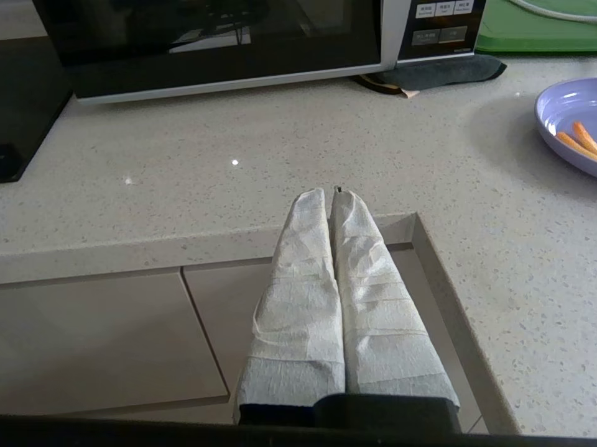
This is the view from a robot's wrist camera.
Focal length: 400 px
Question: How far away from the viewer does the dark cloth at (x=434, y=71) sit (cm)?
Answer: 49

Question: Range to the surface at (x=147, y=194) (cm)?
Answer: 38

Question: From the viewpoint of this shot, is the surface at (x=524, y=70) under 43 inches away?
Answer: Yes.

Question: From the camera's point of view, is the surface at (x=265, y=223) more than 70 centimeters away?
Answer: No.

